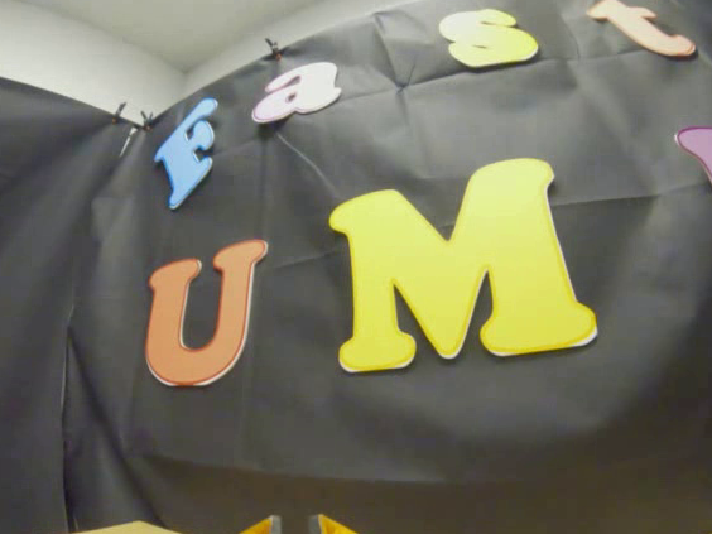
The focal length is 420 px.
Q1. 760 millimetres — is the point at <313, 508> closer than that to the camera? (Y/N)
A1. Y

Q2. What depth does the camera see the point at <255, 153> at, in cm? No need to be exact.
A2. It's about 91 centimetres away.

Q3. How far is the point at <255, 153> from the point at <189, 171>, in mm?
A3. It's about 246 millimetres.

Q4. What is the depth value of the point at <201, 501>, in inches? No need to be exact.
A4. About 23 inches from the camera.

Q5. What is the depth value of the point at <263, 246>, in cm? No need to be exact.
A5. I'd estimate 77 centimetres.

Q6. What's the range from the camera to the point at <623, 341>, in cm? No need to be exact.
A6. That's 41 centimetres.

